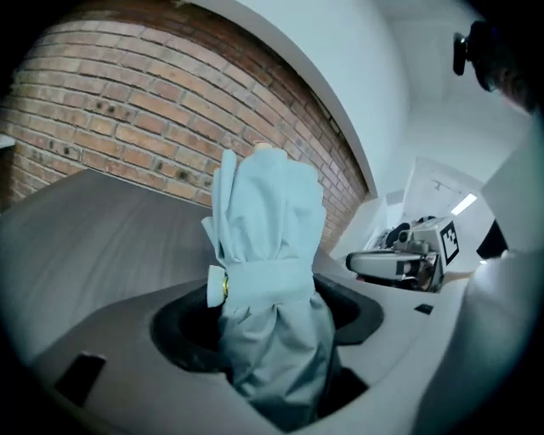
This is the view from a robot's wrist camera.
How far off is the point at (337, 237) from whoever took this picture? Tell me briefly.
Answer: The distance between the lens and the point at (337, 237) is 1316 millimetres.
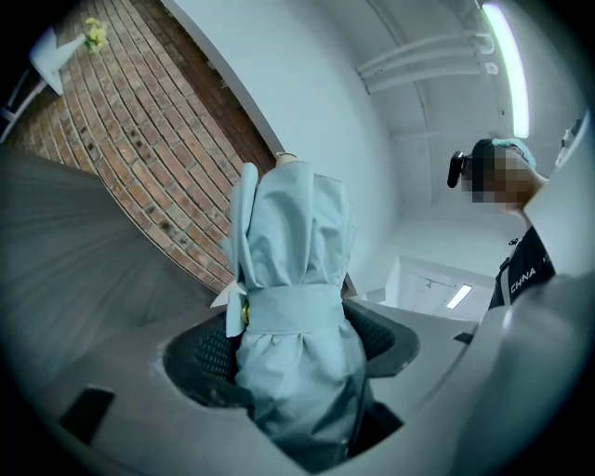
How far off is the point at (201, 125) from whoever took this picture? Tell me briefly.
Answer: The distance between the lens and the point at (201, 125) is 448 millimetres.
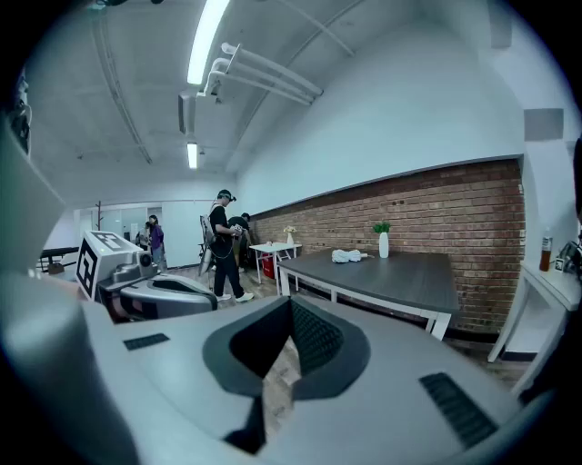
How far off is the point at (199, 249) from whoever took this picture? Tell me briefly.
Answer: The distance between the lens and the point at (199, 249) is 3889 millimetres.
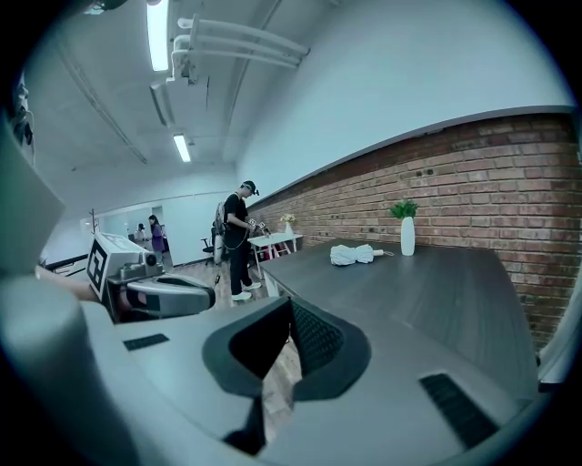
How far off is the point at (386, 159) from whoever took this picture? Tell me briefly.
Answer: The distance between the lens and the point at (386, 159) is 789 millimetres.
